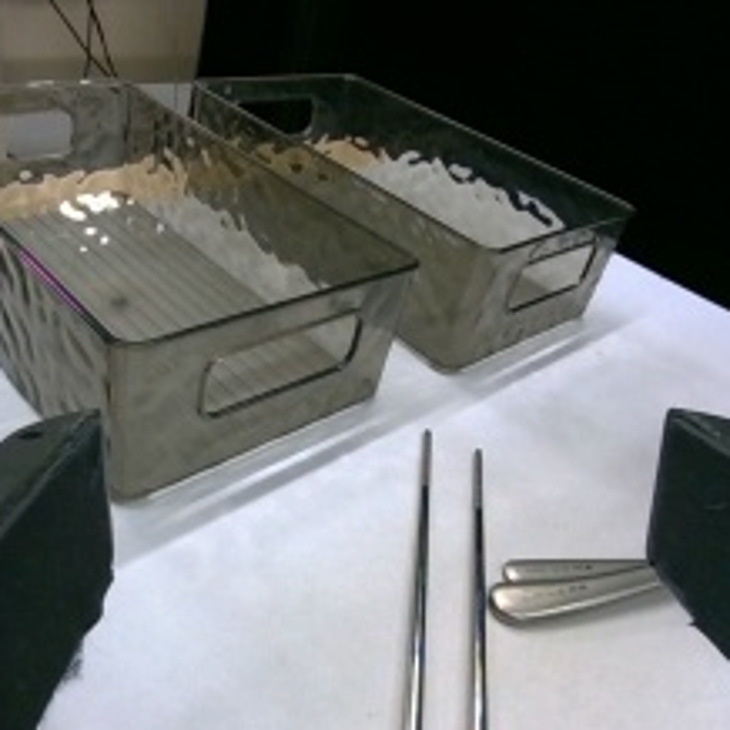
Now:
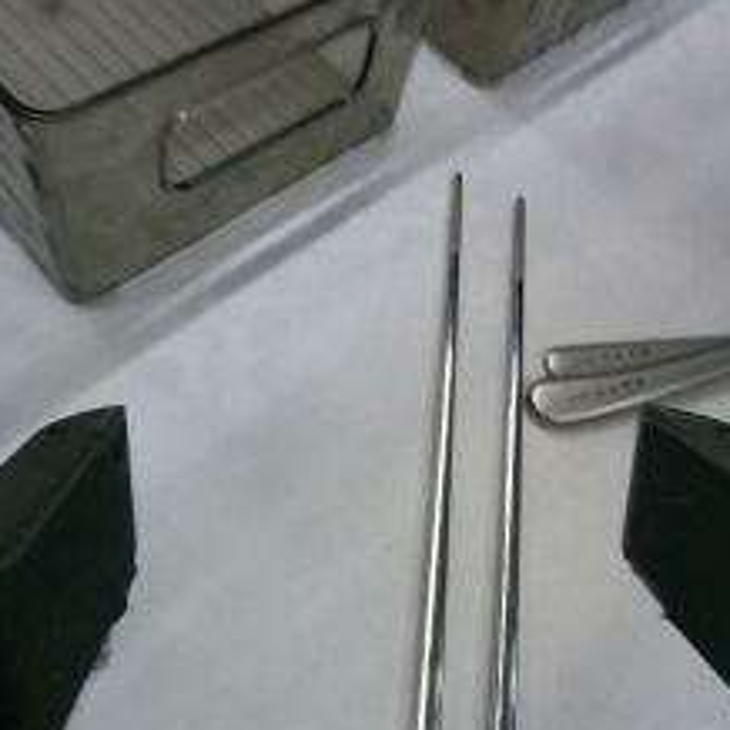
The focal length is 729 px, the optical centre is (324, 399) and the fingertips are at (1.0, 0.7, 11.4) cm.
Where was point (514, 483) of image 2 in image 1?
[481, 667]
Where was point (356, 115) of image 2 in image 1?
[346, 384]
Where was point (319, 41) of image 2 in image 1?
[321, 321]
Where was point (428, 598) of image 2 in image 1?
out of view
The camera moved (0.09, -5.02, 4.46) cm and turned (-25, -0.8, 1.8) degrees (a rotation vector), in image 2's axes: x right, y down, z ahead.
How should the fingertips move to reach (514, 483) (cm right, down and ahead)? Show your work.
Same point in image 1: (481, 667)
Lens distortion: small
With the camera's turn undone = (481, 667) rotated by (25, 0.8, -1.8) degrees = (486, 333)
Disparity in y = 333 - 483 = -150 px
Pixels from centre = 333 - 399 = -66 px
Depth = (focal length · move down - pixels from centre · move ahead) / disparity = (729 · (-5.02) - (-66) · 4.46) / (-150) = (-3659.58 - (-294.36)) / (-150) = -3365.22 / (-150) = 22.4 cm
Right of the camera = (x - centre x) · depth / focal length = (514 - 324) · 22.4 / 729 = 5.8 cm
Down from the camera = (y - centre y) · depth / focal length = (483 - 399) · 22.4 / 729 = 2.6 cm
From the fingertips = (right, down, depth) - fingertips = (5.8, 2.6, 22.4) - (1.0, 0.7, 11.4) = (4.8, 1.9, 11.0) cm
Between the fingers? no
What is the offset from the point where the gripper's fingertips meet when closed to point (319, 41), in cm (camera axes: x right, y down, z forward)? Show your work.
Same point in image 1: (321, 321)
Lens distortion: small
With the camera's turn undone = (321, 321) rotated by (25, 0.8, -1.8) degrees = (323, -41)
Disparity in y = -41 - 41 = -82 px
Pixels from centre = -41 - 399 = -440 px
Depth = (focal length · move down - pixels from centre · move ahead) / disparity = (729 · (-5.02) - (-440) · 4.46) / (-82) = (-3659.58 - (-1962.4)) / (-82) = -1697.18 / (-82) = 20.7 cm
Right of the camera = (x - centre x) · depth / focal length = (319 - 324) · 20.7 / 729 = -0.1 cm
Down from the camera = (y - centre y) · depth / focal length = (41 - 399) · 20.7 / 729 = -10.2 cm
From the fingertips = (right, down, depth) - fingertips = (-0.1, -10.2, 20.7) - (1.0, 0.7, 11.4) = (-1.1, -10.9, 9.3) cm
Between the fingers? no
